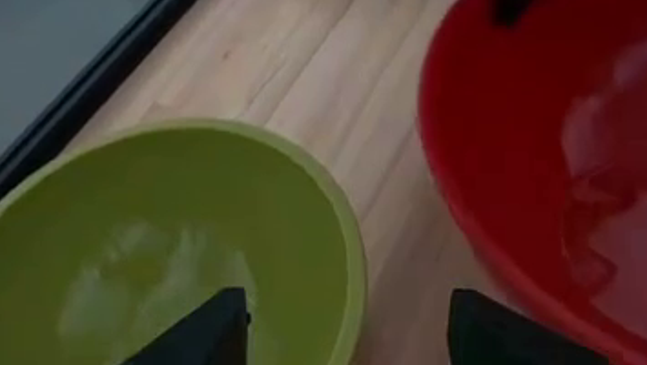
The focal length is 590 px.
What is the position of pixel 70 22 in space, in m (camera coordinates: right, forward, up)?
(-0.901, 2.098, 0.565)

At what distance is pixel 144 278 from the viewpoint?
1.032ft

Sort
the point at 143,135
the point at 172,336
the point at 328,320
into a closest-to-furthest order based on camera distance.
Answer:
the point at 172,336 < the point at 328,320 < the point at 143,135

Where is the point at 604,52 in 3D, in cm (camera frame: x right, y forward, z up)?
(14.7, 31.7, 6.8)

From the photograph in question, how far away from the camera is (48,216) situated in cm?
29.5

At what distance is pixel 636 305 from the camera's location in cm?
25.4

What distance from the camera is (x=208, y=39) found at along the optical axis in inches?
18.92

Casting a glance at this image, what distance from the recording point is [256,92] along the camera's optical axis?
1.415ft

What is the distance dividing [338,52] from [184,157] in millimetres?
183

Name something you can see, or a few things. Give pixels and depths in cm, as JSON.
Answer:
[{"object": "green bowl", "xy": [141, 285], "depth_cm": 31.3}]

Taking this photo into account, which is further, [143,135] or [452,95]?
[143,135]

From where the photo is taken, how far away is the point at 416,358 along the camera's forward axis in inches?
11.39

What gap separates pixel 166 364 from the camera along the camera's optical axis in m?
0.072

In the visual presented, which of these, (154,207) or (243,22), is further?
(243,22)

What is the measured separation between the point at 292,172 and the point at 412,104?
0.502 ft

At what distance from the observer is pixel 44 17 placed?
213.9cm

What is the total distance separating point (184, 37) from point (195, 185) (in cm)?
21.6

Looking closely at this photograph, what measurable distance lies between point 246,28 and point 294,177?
24.4 cm
